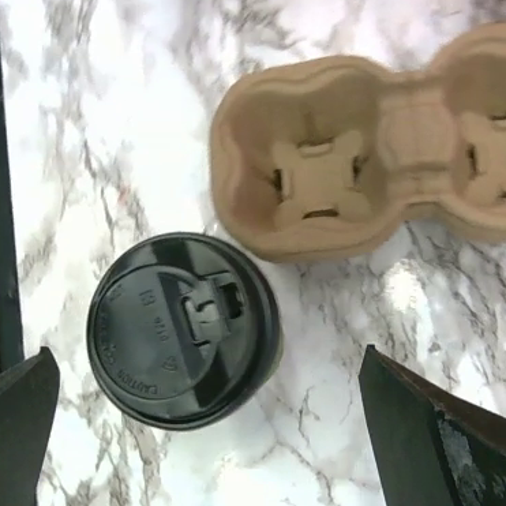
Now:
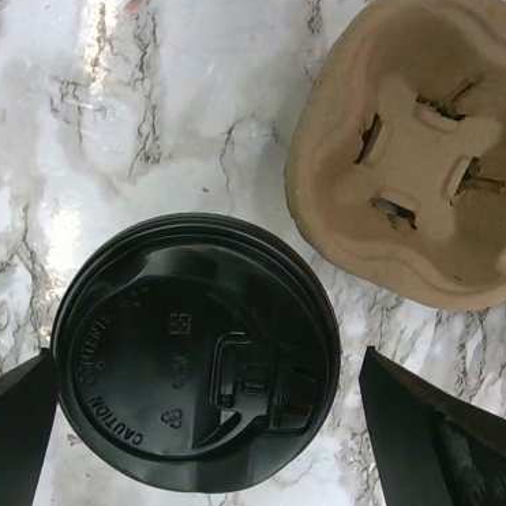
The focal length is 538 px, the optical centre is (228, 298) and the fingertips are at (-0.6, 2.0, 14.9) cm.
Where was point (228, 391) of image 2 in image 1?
[197, 331]
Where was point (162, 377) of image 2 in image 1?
[153, 338]
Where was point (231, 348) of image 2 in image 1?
[186, 300]
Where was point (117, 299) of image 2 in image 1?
[105, 299]
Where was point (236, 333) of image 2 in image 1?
[184, 288]
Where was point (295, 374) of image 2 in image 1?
[225, 290]
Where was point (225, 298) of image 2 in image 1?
[167, 267]
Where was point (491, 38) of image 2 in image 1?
[292, 83]
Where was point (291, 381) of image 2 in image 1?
[226, 297]
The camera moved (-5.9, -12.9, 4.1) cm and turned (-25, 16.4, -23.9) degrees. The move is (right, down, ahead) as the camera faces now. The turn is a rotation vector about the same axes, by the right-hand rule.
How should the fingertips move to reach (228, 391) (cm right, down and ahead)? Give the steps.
In image 1: (197, 331)
Lens distortion: small
Corrected for the turn = (197, 331) rotated by (25, -16.4, 23.9) degrees = (70, 32)
Shift in y = 32 - 391 = -359 px
Pixels from centre = 32 - 298 = -266 px
Depth = (focal length * move down - pixels from centre * move ahead) / shift = (538 * (-12.9) - (-266) * 4.1) / (-359) = (-6940.2 - (-1090.6)) / (-359) = -5849.6 / (-359) = 16.3 cm
Right of the camera = (x - centre x) * depth / focal length = (228 - 228) * 16.3 / 538 = 0.0 cm
Down from the camera = (y - centre y) * depth / focal length = (391 - 298) * 16.3 / 538 = 2.8 cm
From the fingertips = (right, down, depth) - fingertips = (0.0, 2.8, 16.3) - (-0.6, 2.0, 14.9) = (0.6, 0.8, 1.4) cm
Between the fingers? maybe
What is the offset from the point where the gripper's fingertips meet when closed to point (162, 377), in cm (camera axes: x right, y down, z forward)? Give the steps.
In image 1: (153, 338)
Lens distortion: small
Corrected for the turn = (153, 338) rotated by (25, -16.4, 23.9) degrees = (16, 14)
Shift in y = 14 - 377 = -363 px
Pixels from centre = 14 - 298 = -284 px
Depth = (focal length * move down - pixels from centre * move ahead) / shift = (538 * (-12.9) - (-284) * 4.1) / (-363) = (-6940.2 - (-1164.4)) / (-363) = -5775.8 / (-363) = 15.9 cm
Right of the camera = (x - centre x) * depth / focal length = (162 - 228) * 15.9 / 538 = -2.0 cm
Down from the camera = (y - centre y) * depth / focal length = (377 - 298) * 15.9 / 538 = 2.3 cm
From the fingertips = (right, down, depth) - fingertips = (-2.0, 2.3, 15.9) - (-0.6, 2.0, 14.9) = (-1.4, 0.3, 1.0) cm
Between the fingers? yes
